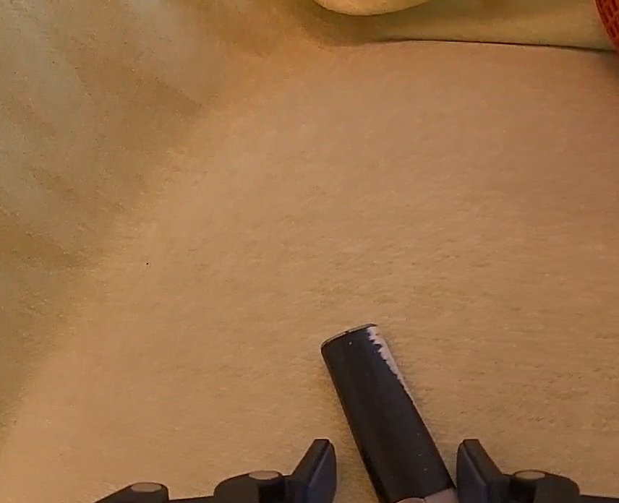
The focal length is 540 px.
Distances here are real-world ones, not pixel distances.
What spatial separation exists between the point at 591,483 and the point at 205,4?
34.3cm

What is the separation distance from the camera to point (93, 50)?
261 mm

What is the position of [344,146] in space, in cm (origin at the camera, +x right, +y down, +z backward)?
(1.8, -5.7, -28.7)

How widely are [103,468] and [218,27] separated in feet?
0.932

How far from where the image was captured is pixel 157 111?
0.312m

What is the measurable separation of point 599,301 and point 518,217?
0.055 metres

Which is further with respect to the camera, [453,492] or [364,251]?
[364,251]

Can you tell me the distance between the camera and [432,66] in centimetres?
33.5

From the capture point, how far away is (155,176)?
30.6cm

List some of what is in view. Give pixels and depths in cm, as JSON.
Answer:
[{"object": "black lighter", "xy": [387, 433], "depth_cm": 15.2}]

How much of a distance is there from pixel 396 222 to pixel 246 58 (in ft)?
0.680

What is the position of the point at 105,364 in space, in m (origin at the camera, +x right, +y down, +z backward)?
(-0.090, 0.046, -0.219)

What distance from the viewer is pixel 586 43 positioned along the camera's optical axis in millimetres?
313

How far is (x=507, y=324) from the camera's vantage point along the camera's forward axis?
0.181 meters

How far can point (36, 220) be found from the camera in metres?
0.242

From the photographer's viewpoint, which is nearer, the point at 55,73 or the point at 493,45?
the point at 55,73

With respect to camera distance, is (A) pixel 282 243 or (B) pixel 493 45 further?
(B) pixel 493 45

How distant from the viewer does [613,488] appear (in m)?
0.128
